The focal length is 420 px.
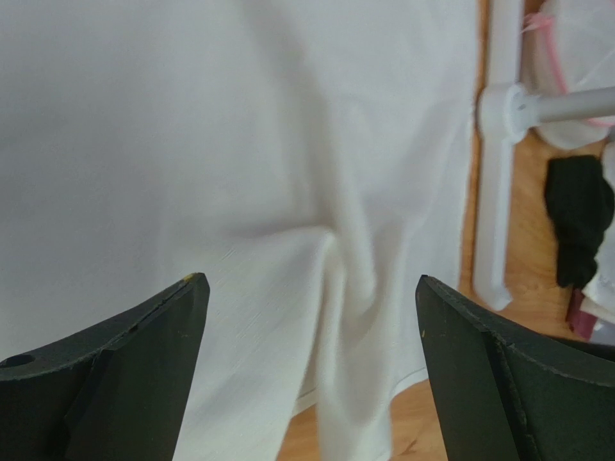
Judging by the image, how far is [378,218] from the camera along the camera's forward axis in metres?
0.30

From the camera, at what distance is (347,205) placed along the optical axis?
0.28 metres

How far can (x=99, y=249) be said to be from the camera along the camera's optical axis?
0.589 ft

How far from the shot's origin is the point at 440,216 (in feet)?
1.18

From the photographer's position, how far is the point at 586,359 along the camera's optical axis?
0.252 ft

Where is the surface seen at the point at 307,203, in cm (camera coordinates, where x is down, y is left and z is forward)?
(-1.7, 0.0, 25.7)

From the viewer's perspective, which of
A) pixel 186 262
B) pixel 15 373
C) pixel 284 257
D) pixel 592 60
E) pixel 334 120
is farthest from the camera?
pixel 592 60

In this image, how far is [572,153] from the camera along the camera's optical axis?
59.5 centimetres

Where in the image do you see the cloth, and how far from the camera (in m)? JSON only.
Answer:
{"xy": [138, 144], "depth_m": 0.189}

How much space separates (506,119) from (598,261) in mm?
345

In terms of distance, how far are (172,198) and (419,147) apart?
0.21 metres

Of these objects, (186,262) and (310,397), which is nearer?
(186,262)

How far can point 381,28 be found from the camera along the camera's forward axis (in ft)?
0.97

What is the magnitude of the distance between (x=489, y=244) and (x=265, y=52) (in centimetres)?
27.8

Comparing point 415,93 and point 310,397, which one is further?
point 415,93

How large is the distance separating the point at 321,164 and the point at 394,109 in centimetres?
8.8

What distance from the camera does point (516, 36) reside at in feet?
1.31

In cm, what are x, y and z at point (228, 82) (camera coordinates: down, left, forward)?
(-7.8, 4.2, 21.9)
